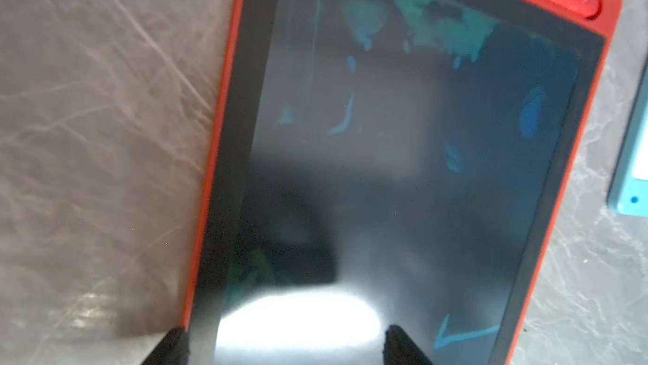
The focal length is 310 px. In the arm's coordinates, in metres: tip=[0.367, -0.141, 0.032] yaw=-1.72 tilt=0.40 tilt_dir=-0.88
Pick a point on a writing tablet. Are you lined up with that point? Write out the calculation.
Writing tablet: at (410, 74)
Spot straight below the gripper: (275, 313)
Error right in the picture ≈ 0.046 m
Error up in the picture ≈ 0.076 m
Picture right, in the arm's axes = (cos(yaw), sin(yaw)) = (cos(-1.72), sin(-1.72)) = (-0.149, -0.989)
Picture up, in the arm's axes = (-sin(yaw), cos(yaw)) = (0.989, -0.149)
Move = error right · picture right + error up · picture up = 0.046 · (-0.149, -0.989) + 0.076 · (0.989, -0.149) = (0.068, -0.057) m
Target = tip + move = (0.367, -0.141) + (0.068, -0.057) = (0.435, -0.198) m
Distance to move = √(0.068² + (-0.057)²) = 0.089 m
Lined up (within 0.02 m)? 0.089 ≥ 0.02, so no
